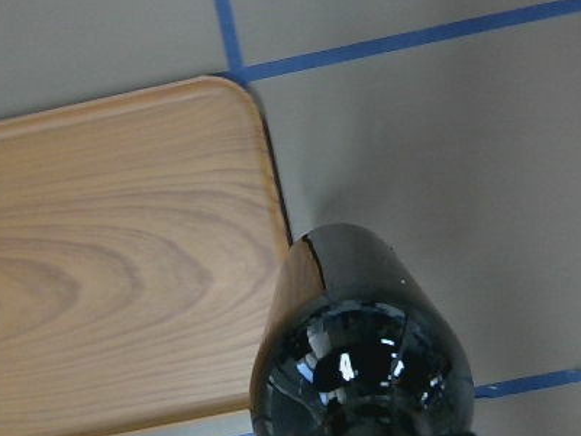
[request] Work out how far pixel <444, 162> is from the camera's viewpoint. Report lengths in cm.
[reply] It's about 44.1cm away.
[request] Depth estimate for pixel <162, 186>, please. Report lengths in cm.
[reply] The depth is 45.5cm.
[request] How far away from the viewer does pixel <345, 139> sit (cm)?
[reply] Estimated at 44.6cm.
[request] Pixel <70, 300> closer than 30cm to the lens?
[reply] no
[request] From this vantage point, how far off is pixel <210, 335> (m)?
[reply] The camera is 0.458m from pixel <210, 335>.
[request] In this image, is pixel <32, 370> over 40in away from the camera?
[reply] no
